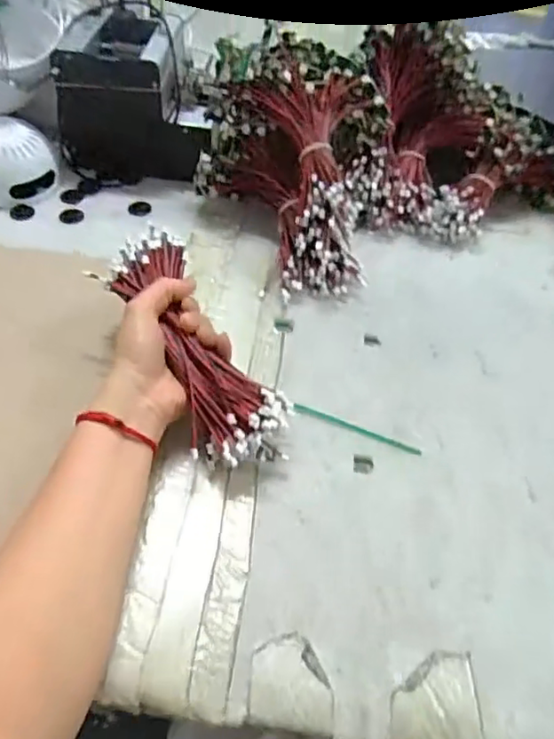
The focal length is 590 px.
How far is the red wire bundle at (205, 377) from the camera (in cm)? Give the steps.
Opposite edges: (126, 243), (272, 460)
Actual size ≈ 21.2 cm
Size in pixels = sqrt((272 - 126)^2 + (460 - 243)^2) = 262 px
Distance = focal length * actual size / size in pixels = 590 * 21.2 / 262 = 47.7 cm
